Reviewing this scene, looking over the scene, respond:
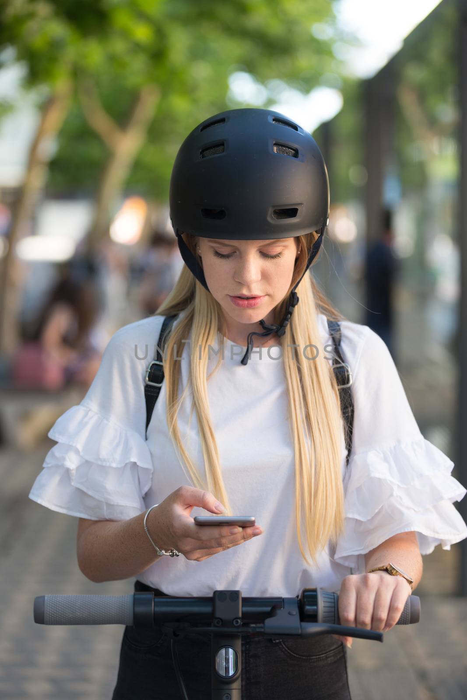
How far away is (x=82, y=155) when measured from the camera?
51.2 metres

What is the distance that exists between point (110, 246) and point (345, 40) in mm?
10749

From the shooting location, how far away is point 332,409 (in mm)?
3756

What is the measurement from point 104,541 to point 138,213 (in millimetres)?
43645

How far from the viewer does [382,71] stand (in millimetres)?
16564

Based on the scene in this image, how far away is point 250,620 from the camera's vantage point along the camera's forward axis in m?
3.24

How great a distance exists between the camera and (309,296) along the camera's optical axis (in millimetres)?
4053

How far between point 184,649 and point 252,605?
1.91 ft

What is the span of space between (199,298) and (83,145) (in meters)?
48.1

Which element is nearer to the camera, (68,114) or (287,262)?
(287,262)

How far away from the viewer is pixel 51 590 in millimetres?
10422

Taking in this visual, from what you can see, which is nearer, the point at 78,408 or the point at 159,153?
the point at 78,408

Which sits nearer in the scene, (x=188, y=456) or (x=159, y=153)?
(x=188, y=456)

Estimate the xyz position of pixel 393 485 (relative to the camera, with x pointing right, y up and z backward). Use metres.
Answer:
(0.34, -0.29, -3.63)

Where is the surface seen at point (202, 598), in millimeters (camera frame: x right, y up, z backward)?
(-60, -482, -3269)

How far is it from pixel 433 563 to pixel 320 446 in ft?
25.9

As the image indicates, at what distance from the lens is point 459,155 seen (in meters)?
9.69

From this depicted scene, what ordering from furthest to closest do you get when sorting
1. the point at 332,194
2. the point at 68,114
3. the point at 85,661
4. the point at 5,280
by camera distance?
the point at 68,114, the point at 332,194, the point at 5,280, the point at 85,661

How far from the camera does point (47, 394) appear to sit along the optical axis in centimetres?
1791

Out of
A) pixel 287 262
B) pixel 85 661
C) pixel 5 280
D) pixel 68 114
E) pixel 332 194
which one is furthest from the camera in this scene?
pixel 68 114

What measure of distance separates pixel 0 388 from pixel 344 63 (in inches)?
557

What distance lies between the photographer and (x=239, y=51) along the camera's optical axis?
2624cm

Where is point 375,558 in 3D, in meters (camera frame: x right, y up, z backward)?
(0.31, -0.45, -3.65)
